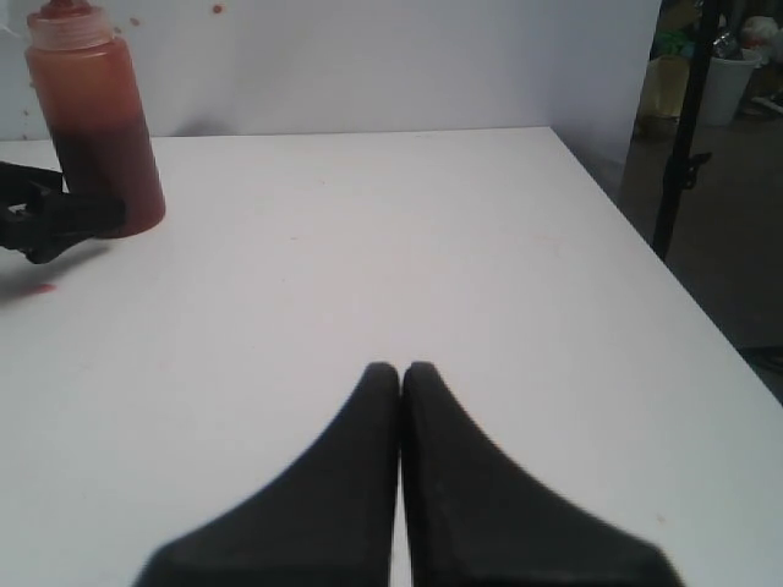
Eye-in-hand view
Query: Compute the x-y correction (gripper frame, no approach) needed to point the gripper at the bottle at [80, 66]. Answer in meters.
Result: left: 0.217 meters, then up: 0.058 meters
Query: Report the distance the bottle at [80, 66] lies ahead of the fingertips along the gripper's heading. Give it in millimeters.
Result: 355 millimeters
